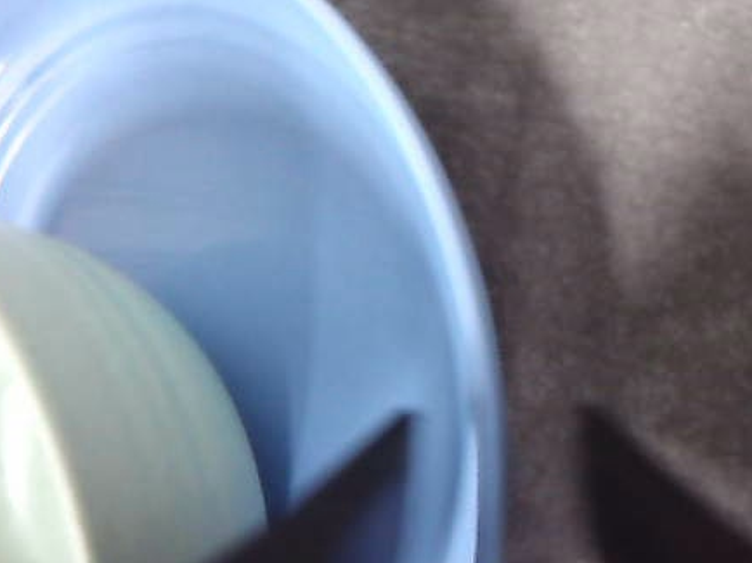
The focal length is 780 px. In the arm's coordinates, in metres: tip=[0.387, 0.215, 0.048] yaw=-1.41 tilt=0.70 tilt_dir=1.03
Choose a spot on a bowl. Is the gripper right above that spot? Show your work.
Bowl: at (47, 423)
Where the gripper would land: (538, 422)
Error right in the picture: about -0.054 m
Error up in the picture: about 0.002 m
Picture right, in the arm's axes = (cos(yaw), sin(yaw)) = (cos(-1.41), sin(-1.41)) = (0.160, -0.987)
Picture up, in the arm's axes = (-sin(yaw), cos(yaw)) = (0.987, 0.160)
Move = error right * picture right + error up * picture up = -0.054 * (0.160, -0.987) + 0.002 * (0.987, 0.160) = (-0.007, 0.054) m
New position = tip + move = (0.387, 0.215) + (-0.007, 0.054) = (0.380, 0.269) m
Length of the move = sqrt((-0.007)^2 + 0.054^2) = 0.054 m
Lined up (within 0.02 m)? 0.054 >= 0.02, so no
